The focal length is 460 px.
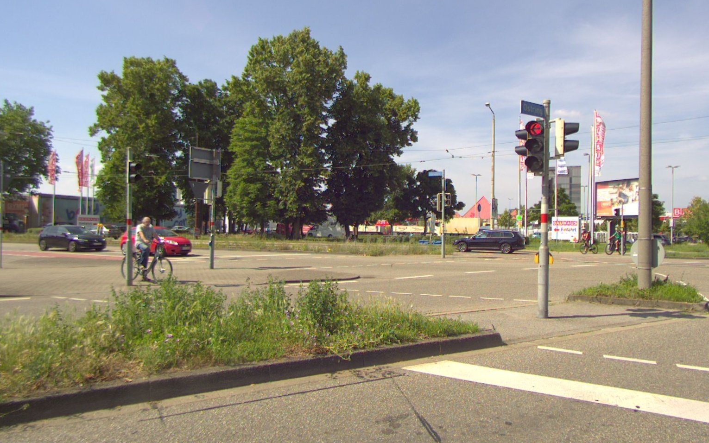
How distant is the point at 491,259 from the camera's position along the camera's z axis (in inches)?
776

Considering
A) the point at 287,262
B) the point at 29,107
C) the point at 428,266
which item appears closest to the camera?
the point at 428,266

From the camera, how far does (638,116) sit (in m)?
8.82

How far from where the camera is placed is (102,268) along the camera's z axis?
14.9 m

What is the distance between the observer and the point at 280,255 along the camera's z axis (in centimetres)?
2179

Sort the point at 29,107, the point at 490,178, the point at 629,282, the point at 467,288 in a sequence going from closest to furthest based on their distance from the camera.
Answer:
the point at 629,282 < the point at 467,288 < the point at 490,178 < the point at 29,107

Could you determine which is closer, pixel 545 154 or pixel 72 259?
pixel 545 154

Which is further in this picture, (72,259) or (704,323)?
(72,259)

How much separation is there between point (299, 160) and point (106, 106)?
1127 inches

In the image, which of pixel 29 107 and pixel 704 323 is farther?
pixel 29 107

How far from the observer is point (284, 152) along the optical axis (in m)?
48.3

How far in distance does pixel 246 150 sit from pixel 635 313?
48.9m

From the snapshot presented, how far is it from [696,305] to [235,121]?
50518mm

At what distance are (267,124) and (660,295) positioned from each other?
44013 millimetres

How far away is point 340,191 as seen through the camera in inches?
2063

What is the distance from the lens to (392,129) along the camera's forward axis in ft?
173

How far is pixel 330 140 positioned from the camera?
52751 millimetres

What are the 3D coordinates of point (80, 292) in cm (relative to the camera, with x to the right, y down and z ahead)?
(-609, 150, 1021)

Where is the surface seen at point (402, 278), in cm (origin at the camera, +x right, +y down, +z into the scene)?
(141, 158, 1322)

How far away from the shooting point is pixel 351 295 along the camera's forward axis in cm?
962

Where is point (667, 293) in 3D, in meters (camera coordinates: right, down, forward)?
(5.87, 1.29, 8.50)

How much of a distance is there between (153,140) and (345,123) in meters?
31.5

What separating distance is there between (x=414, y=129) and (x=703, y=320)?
47.8 metres
